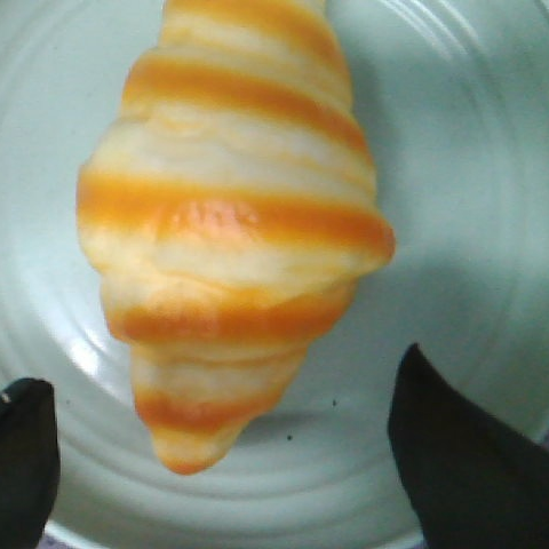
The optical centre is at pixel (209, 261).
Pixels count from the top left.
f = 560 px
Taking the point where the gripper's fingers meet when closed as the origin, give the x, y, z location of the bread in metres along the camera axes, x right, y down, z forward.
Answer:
(0.002, -0.040, 0.011)
